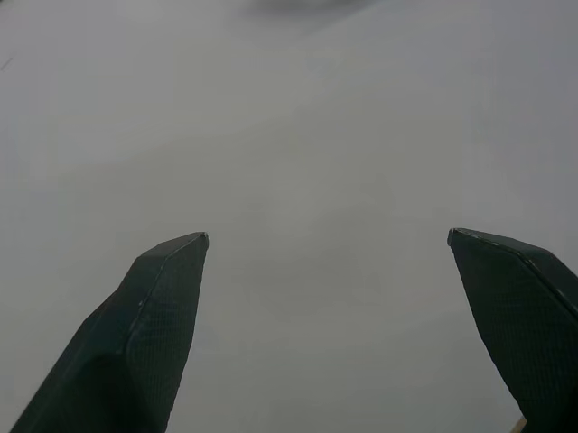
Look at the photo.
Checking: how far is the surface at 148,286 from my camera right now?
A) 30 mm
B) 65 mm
B)
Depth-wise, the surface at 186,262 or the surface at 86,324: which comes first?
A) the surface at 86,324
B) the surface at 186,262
A)
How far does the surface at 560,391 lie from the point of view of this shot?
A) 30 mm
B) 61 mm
B)
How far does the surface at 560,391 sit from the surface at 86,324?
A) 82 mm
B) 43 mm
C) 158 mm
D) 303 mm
A)
